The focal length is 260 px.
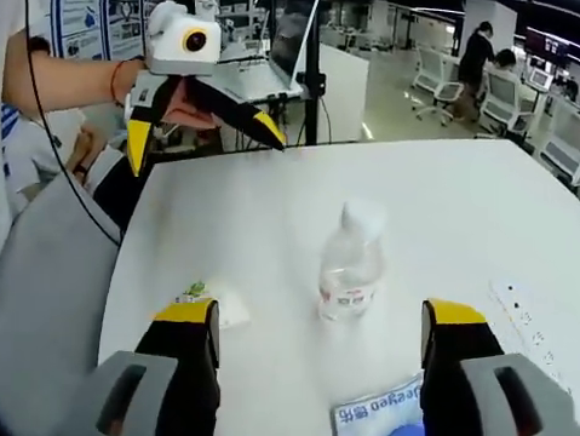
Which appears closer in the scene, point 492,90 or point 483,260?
point 483,260

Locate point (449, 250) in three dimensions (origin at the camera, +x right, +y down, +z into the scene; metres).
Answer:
(0.256, 0.059, 0.356)

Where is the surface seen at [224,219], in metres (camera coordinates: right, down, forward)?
(-0.110, 0.005, 0.424)

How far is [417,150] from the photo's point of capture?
23.29 inches

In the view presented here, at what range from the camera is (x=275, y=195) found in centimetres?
46.9

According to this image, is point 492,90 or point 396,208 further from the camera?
point 492,90

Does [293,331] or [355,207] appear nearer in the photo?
[355,207]

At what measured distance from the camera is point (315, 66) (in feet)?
1.881

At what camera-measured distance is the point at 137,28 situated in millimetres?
2041

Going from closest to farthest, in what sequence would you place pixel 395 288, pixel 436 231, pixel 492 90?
pixel 395 288
pixel 436 231
pixel 492 90

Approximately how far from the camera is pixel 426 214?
1.372ft

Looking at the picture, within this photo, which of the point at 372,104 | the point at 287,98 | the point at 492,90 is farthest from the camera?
the point at 372,104

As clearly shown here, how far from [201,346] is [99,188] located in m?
0.965

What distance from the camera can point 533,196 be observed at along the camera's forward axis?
439 mm

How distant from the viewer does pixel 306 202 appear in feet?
1.483

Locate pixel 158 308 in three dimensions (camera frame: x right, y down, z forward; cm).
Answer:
(-18.0, 12.6, 30.0)

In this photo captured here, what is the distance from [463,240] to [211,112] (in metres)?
0.433

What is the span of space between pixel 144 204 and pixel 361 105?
194.0 cm

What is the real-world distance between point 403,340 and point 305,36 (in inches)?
20.69

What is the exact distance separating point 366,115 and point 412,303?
287.9cm

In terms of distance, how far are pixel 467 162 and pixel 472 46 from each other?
3.236 meters

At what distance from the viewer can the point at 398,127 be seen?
250.1 centimetres

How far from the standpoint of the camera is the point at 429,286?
314mm
